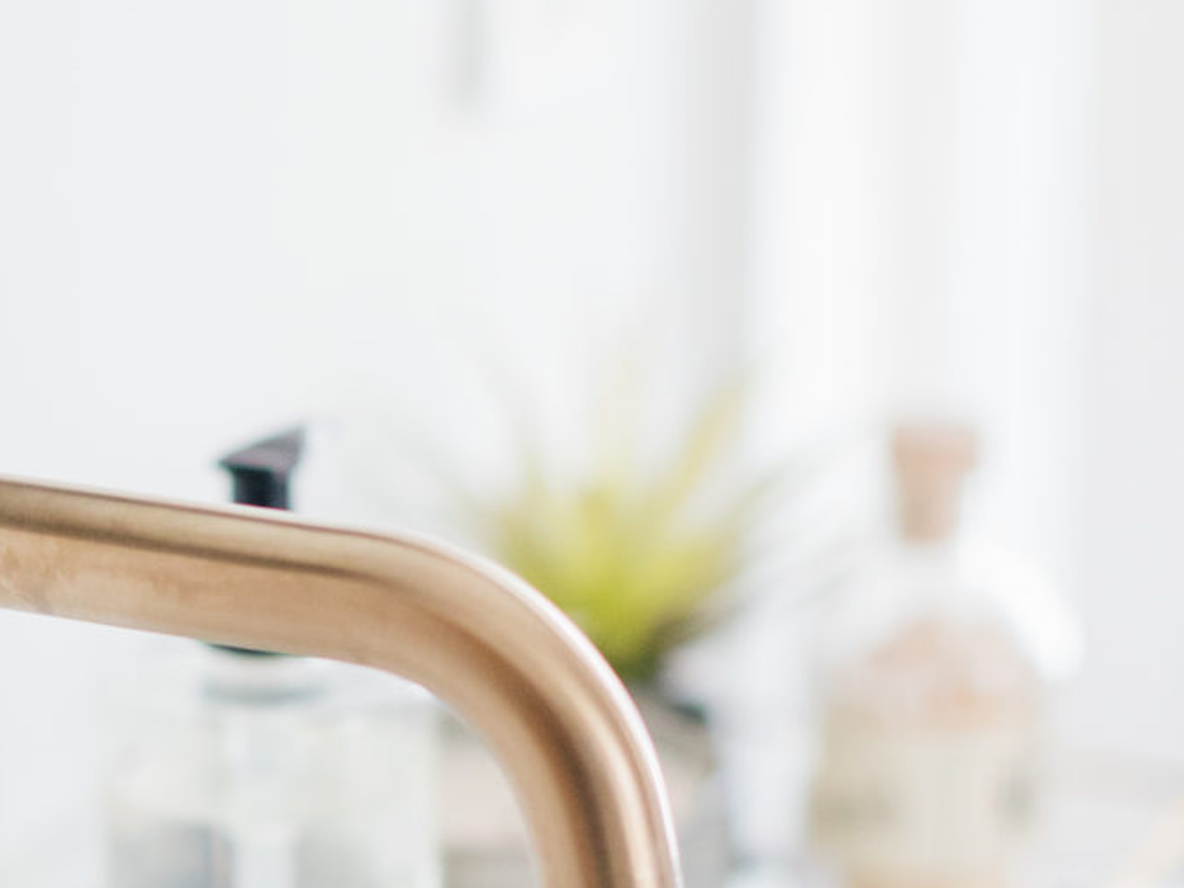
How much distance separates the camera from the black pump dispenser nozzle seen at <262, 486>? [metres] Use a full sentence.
The photo places the black pump dispenser nozzle seen at <262, 486> at a depth of 0.837 m.

